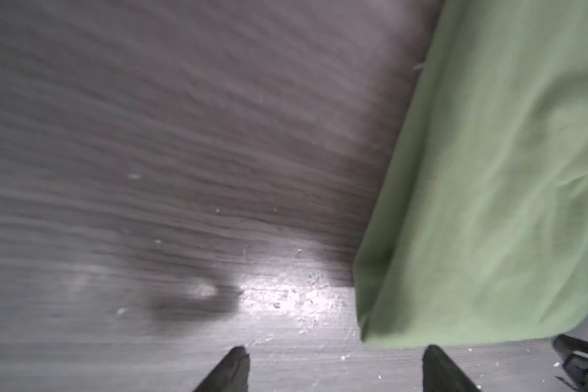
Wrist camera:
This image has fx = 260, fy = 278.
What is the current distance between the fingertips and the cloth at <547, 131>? 0.127 meters.
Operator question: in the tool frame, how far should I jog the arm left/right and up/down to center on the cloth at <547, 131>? Right 0.094 meters; up 0.070 meters.
